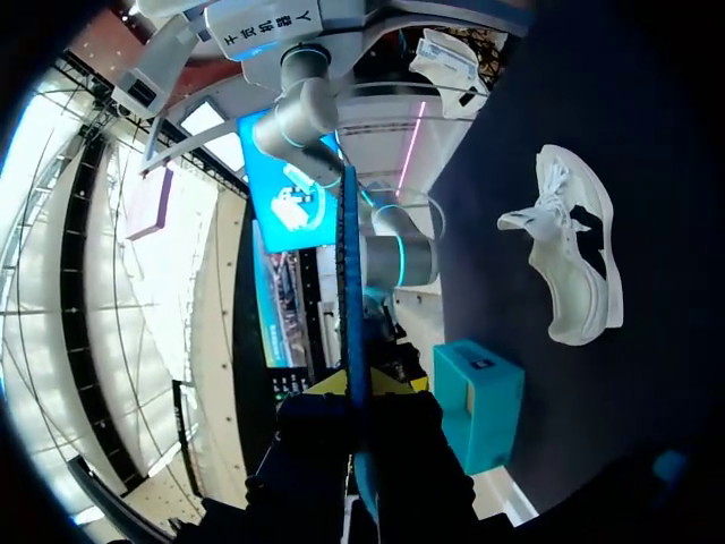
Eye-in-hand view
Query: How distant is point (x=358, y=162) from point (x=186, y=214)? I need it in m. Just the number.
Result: 3.89
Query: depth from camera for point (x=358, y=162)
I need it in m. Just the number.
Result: 4.23
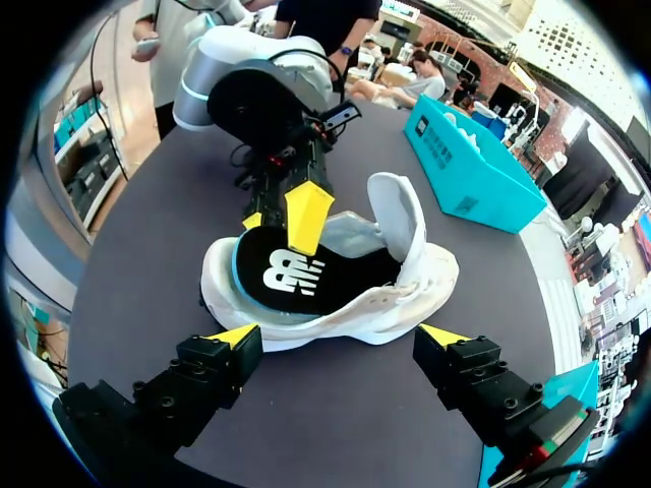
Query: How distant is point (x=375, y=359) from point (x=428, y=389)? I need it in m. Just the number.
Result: 0.09
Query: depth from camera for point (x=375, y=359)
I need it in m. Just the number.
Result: 0.22
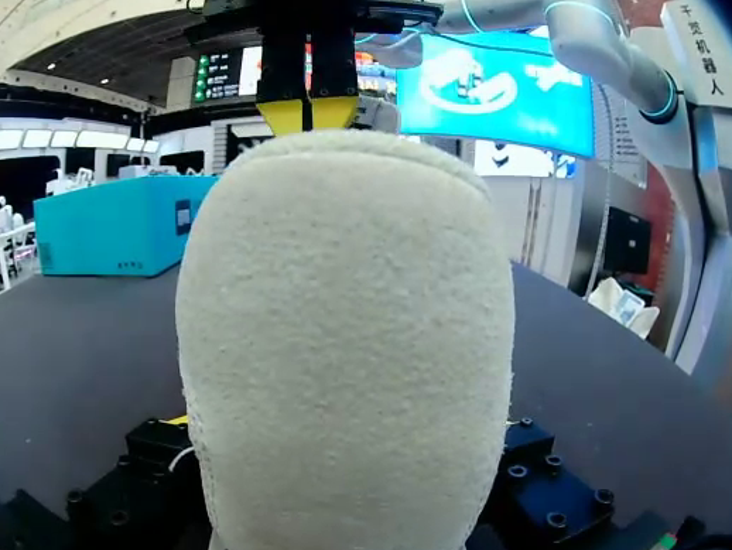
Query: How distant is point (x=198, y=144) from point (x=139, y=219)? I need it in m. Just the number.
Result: 6.53
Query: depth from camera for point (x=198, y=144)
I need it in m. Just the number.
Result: 5.26
